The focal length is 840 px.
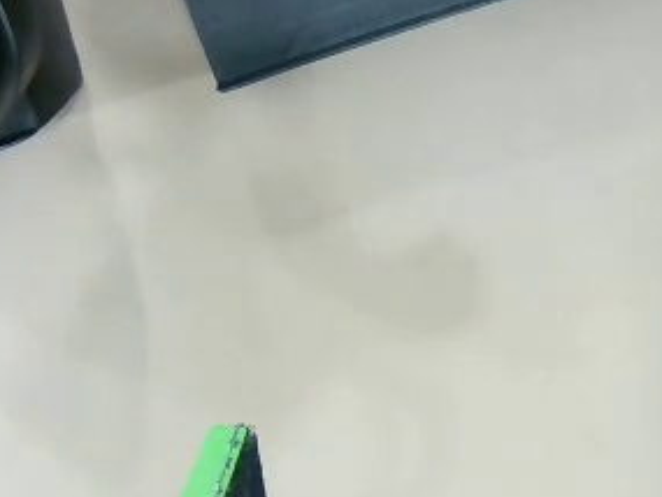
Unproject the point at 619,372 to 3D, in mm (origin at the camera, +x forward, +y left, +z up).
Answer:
(353, -126, -56)

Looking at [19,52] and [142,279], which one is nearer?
[19,52]

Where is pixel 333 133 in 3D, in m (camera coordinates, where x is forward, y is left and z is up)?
(0.337, 0.000, 0.046)

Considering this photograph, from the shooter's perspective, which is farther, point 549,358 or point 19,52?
point 549,358

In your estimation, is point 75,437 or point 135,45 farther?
point 75,437

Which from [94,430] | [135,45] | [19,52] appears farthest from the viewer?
[94,430]

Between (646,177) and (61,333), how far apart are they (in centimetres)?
26.3

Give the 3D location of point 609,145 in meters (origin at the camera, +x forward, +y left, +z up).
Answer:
(0.332, -0.115, 0.043)

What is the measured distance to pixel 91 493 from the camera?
378 millimetres

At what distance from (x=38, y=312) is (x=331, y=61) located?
169 millimetres

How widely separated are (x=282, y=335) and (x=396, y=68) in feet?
0.397

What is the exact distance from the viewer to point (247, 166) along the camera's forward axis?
1.121ft

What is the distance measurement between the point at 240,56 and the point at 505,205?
0.130 metres

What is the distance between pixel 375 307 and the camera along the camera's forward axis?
35.2 cm

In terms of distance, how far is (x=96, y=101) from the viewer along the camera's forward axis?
33.9 centimetres

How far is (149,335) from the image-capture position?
0.359 m

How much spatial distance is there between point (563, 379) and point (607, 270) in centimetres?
5.2

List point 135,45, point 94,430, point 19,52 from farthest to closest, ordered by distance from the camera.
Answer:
point 94,430 > point 135,45 > point 19,52

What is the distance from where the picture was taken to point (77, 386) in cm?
36.7

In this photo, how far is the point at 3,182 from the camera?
34.8 cm

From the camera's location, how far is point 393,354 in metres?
0.356

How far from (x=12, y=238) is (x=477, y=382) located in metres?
0.212

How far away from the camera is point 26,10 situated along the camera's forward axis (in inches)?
10.02
